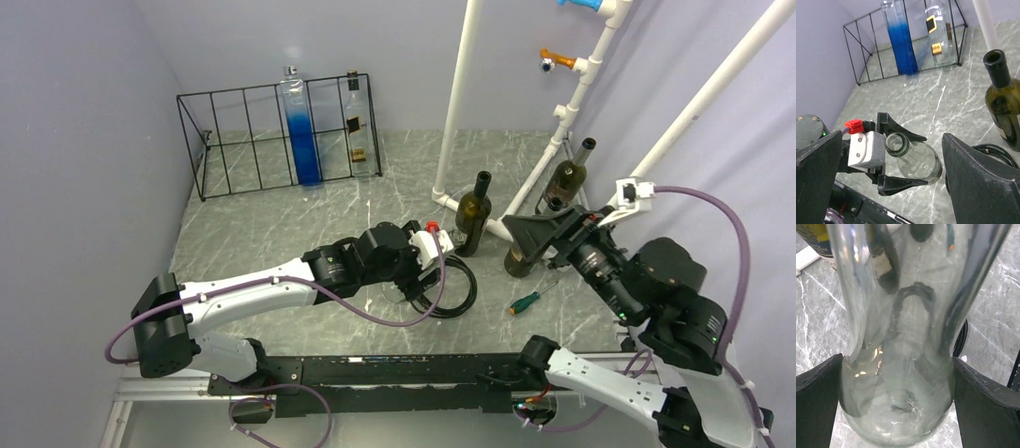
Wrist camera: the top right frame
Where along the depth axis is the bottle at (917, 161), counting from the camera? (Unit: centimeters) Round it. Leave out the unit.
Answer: 36
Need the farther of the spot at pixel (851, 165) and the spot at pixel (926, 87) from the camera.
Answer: spot at pixel (926, 87)
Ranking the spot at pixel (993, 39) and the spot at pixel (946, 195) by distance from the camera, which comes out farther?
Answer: spot at pixel (946, 195)
